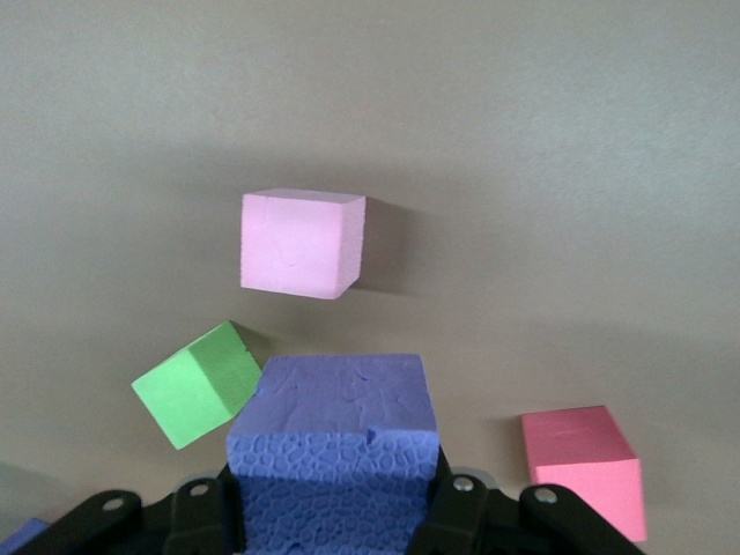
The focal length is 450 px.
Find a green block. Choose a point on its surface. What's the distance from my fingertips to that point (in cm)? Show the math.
Where the fingertips would meet: pixel (343, 442), depth ≈ 16.4 cm
Green block: pixel (195, 380), depth ≈ 31.2 cm
Forward = object depth - fingertip depth = 31.2 - 16.4 = 14.8 cm
Right of the fingertips ≈ -11.3 cm
Down from the fingertips ≈ 1.1 cm
Straight-line distance = sqrt(forward^2 + right^2 + down^2) = sqrt(14.8^2 + (-11.3)^2 + 1.1^2) = 18.7 cm
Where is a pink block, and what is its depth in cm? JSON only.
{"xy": [302, 243], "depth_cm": 26.9}
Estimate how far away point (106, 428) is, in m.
0.41
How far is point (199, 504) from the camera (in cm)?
10.6
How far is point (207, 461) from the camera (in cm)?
39.9
